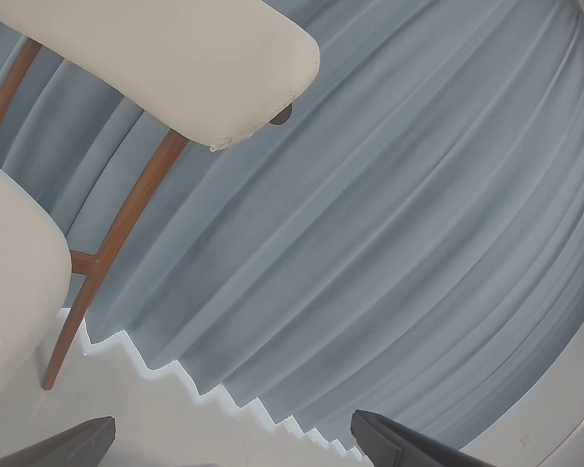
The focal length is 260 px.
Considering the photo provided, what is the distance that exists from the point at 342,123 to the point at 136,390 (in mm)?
879

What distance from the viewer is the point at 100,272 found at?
0.30 meters

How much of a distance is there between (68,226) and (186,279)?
32.8 centimetres

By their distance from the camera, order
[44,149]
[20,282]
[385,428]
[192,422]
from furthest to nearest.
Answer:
[192,422]
[44,149]
[20,282]
[385,428]

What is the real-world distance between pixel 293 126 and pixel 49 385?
833 millimetres

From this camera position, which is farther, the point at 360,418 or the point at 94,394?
the point at 94,394

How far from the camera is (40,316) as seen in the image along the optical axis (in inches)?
5.65

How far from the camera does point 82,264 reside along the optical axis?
0.906ft

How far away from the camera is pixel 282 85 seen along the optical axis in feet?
0.67

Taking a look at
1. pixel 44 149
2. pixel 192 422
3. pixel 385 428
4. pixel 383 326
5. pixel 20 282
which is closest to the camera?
pixel 385 428

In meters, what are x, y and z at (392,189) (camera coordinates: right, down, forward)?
(0.258, -0.116, 0.666)

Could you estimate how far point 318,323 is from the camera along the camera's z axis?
75.5 cm

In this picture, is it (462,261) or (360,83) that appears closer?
(360,83)

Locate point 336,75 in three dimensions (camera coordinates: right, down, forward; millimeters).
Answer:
(119, -382, 597)

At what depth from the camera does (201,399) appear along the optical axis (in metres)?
0.70

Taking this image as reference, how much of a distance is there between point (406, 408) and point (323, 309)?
2.777 ft

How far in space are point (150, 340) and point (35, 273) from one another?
570mm

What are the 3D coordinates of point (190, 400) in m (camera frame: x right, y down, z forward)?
(-0.309, 0.532, 0.655)

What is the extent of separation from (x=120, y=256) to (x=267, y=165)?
16.73 inches

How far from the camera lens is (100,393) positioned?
0.43 metres

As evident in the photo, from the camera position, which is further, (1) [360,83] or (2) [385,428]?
(1) [360,83]

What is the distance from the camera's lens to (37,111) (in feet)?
1.20

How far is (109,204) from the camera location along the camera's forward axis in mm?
465
